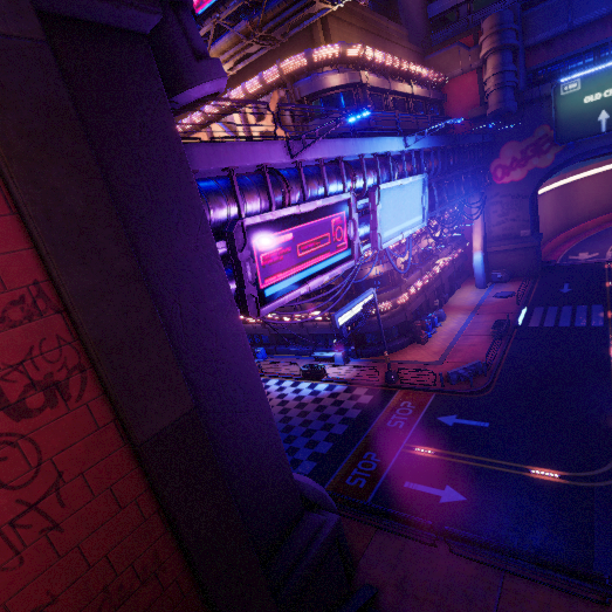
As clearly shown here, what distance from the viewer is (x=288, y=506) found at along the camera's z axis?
35.9ft

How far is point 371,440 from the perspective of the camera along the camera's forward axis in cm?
2154

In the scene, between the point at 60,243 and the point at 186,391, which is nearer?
the point at 60,243

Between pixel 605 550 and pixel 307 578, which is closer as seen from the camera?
pixel 307 578

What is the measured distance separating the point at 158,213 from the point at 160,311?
212 cm

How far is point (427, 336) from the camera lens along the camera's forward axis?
32.2m

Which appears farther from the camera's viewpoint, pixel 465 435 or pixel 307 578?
pixel 465 435

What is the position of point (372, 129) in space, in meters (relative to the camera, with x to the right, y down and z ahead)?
(5.06, -13.17, 28.69)

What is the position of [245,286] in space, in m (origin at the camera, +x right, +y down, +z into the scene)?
(-1.81, -0.56, 11.40)

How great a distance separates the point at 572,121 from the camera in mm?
35162

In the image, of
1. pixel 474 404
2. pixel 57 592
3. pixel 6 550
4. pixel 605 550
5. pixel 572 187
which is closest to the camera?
pixel 6 550

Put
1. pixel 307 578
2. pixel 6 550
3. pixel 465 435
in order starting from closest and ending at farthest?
pixel 6 550
pixel 307 578
pixel 465 435

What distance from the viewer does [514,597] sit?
37.5 feet

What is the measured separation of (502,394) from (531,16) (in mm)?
36857

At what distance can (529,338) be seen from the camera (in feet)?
92.7

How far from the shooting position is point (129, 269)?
6.57m

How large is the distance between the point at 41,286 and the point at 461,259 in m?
46.6

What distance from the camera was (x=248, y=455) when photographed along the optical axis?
389 inches

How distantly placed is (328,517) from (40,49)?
12.9 meters

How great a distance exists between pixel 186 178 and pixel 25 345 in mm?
5018

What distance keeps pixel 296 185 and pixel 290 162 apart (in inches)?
32.6

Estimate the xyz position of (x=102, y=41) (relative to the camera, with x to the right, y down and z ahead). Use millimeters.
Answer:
(-3899, -5060, 7704)

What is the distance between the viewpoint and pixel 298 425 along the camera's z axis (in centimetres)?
2527
